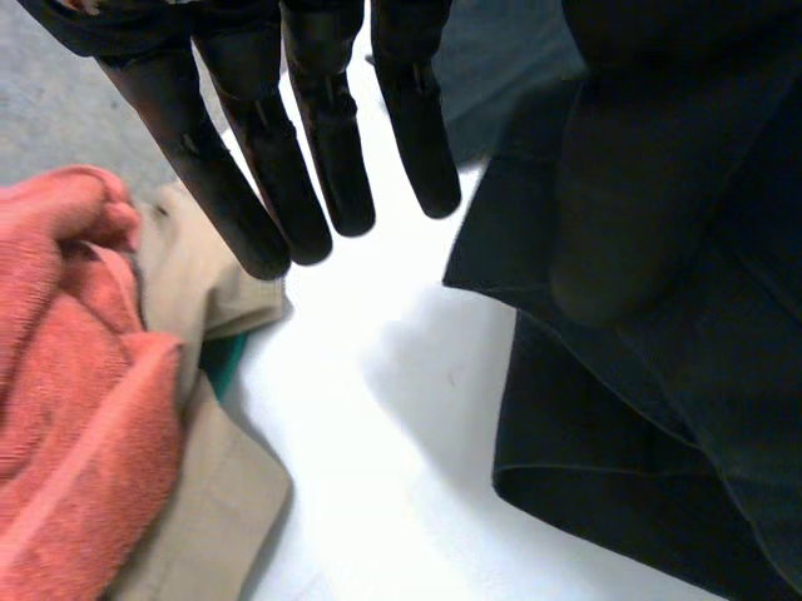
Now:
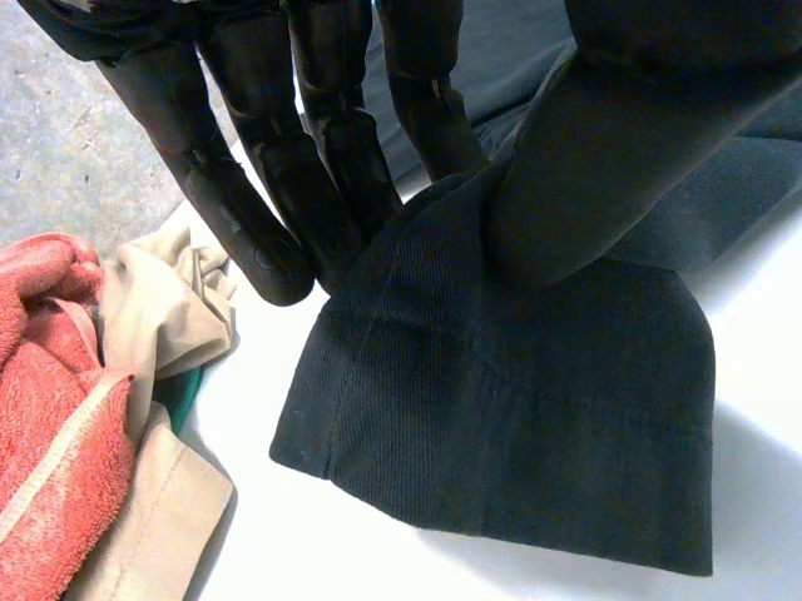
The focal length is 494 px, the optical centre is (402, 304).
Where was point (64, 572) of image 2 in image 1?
[108, 566]
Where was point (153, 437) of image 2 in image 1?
[203, 417]
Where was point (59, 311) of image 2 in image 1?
[95, 258]
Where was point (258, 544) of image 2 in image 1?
[323, 551]
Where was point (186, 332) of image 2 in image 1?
[236, 297]
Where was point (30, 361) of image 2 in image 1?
[66, 317]
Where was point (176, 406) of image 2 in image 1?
[217, 372]
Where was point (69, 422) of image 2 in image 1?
[114, 395]
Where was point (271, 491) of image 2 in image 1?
[337, 492]
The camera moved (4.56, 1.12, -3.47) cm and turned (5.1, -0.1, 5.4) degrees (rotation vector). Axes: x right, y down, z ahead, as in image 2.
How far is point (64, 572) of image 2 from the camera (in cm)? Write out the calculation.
Same point in image 1: (108, 566)
Lens distortion: small
Without the rotation = (108, 566) rotated by (-5.1, 0.1, -5.4) degrees = (122, 654)
Disparity in y = 654 − 572 = 82 px
Pixels from centre = 654 − 304 = 350 px
Depth = (focal length × move down − pixels from centre × move ahead) / disparity = (494 × 1.12 − 350 × (-3.47)) / 82 = (553.28 − (-1214.5)) / 82 = 1767.78 / 82 = 21.6 cm
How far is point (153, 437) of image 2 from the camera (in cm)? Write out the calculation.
Same point in image 1: (203, 417)
Lens distortion: small
Without the rotation = (203, 417) rotated by (-5.1, 0.1, -5.4) degrees = (213, 483)
Disparity in x = 213 − 153 = 60 px
Pixels from centre = 213 − 402 = -189 px
Depth = (focal length × move right − pixels from centre × move ahead) / disparity = (494 × 4.56 − (-189) × (-3.47)) / 60 = (2252.64 − 655.83) / 60 = 1596.81 / 60 = 26.6 cm
